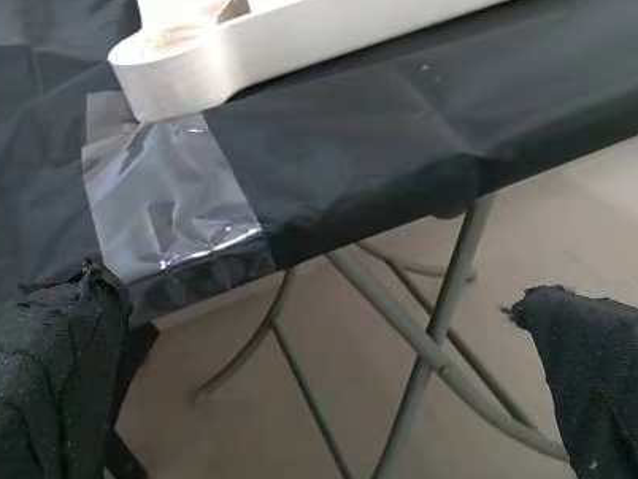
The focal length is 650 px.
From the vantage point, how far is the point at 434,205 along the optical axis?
228 mm

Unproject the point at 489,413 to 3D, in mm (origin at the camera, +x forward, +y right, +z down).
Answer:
(693, 180, 184)

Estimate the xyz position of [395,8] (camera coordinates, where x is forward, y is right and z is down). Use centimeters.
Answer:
(30.4, 3.6, -10.9)

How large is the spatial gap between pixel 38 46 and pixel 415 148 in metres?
0.336

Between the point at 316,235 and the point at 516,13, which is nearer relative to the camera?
the point at 316,235

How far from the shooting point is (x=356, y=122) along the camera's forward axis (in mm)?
258

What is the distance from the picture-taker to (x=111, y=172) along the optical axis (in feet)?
0.871

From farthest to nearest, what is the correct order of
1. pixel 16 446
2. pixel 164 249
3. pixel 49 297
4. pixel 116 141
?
pixel 116 141, pixel 164 249, pixel 49 297, pixel 16 446

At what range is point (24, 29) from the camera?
0.506 m

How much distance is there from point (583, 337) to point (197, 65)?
23.3 cm

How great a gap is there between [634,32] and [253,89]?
16.7 centimetres

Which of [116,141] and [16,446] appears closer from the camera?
[16,446]

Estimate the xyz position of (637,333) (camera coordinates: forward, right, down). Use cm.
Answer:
(7.8, 3.8, 1.1)

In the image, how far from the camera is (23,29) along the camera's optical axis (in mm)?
506

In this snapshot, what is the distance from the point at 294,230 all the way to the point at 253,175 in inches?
1.43

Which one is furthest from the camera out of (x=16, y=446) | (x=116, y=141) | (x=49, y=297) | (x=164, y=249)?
(x=116, y=141)

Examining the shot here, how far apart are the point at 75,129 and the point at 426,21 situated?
178 millimetres

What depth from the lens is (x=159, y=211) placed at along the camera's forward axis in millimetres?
234

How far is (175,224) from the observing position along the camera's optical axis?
8.86 inches

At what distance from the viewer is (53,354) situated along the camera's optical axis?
7.4 cm

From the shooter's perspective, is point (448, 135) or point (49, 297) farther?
point (448, 135)

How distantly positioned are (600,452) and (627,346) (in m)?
0.016

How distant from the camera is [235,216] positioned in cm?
22.2
